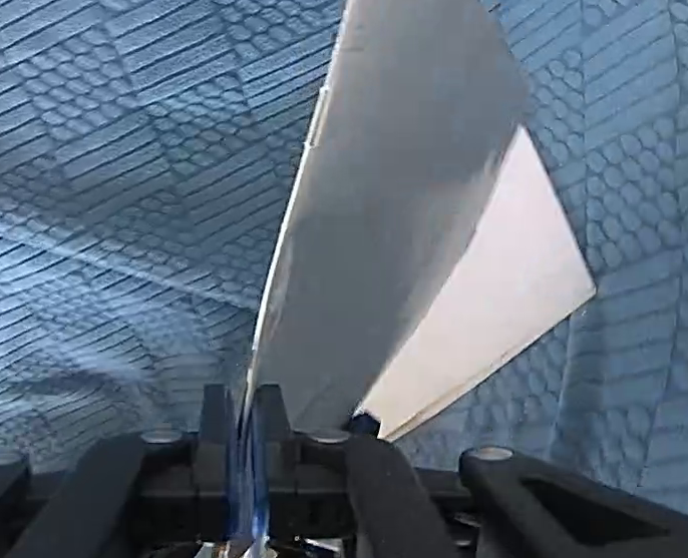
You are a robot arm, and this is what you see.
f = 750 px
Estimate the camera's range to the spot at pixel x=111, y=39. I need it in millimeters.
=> I'd say 368 mm.
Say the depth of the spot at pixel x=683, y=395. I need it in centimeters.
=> I'd estimate 26.2 cm.
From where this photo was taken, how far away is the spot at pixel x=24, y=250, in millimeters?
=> The camera is 400 mm from the spot at pixel x=24, y=250.
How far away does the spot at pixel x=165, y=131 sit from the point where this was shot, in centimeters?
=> Somewhere near 39.7 cm.
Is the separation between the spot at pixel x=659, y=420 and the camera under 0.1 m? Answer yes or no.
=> no
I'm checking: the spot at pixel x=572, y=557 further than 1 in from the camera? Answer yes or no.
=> yes
